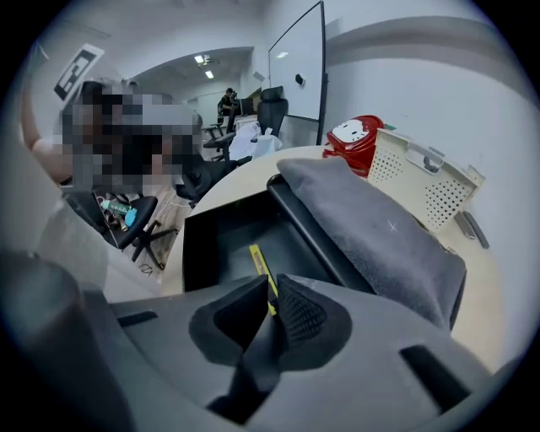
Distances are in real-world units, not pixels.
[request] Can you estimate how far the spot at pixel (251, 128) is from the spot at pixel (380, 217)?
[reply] Roughly 1530 millimeters.
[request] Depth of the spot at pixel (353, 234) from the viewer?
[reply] Roughly 91 millimeters.
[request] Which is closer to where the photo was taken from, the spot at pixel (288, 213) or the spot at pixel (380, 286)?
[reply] The spot at pixel (380, 286).
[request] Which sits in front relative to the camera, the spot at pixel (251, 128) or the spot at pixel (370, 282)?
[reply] The spot at pixel (370, 282).
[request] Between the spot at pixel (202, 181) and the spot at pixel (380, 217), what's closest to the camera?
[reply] The spot at pixel (380, 217).
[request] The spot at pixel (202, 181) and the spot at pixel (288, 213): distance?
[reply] Roughly 942 millimeters.
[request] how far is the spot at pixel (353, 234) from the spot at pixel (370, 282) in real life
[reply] Roughly 38 millimeters.
